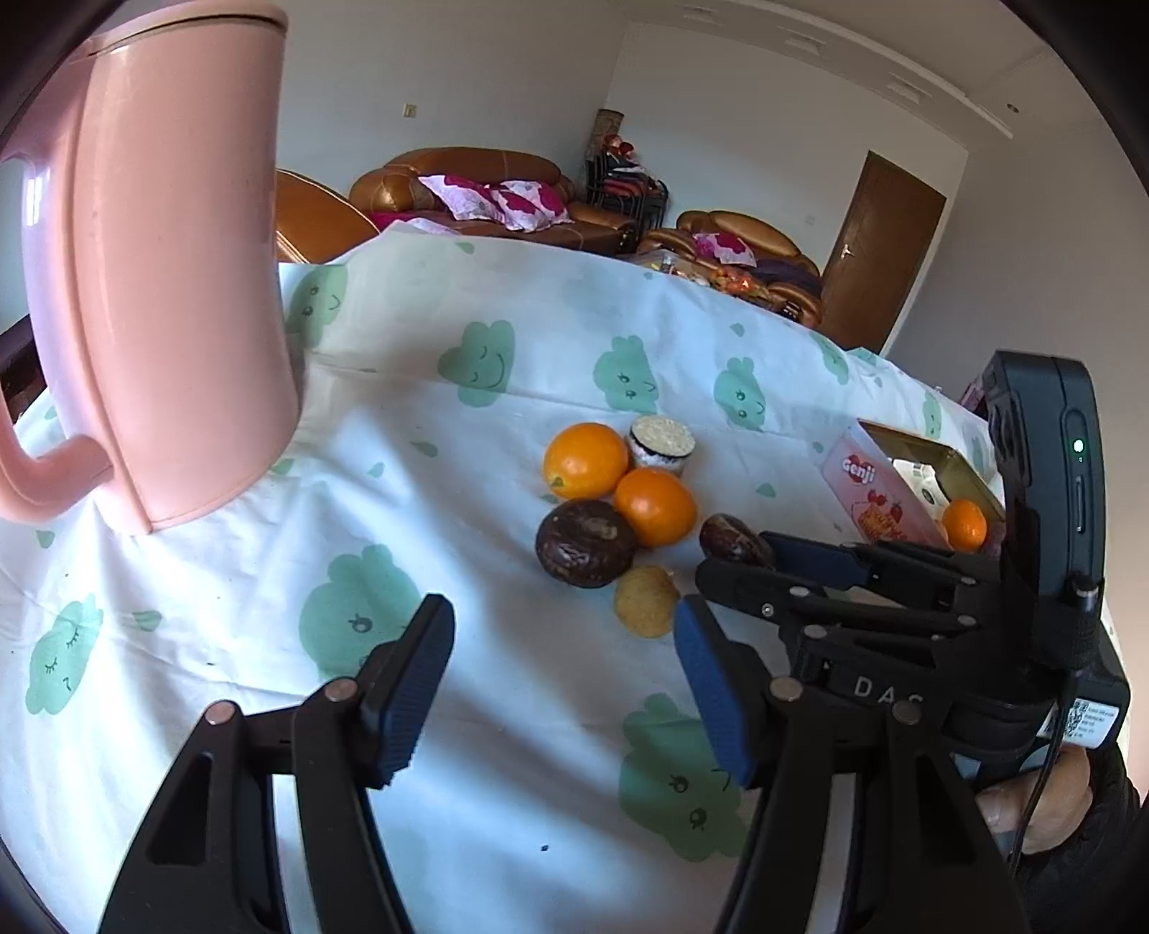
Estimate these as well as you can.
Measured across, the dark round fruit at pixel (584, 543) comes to 36 millimeters.
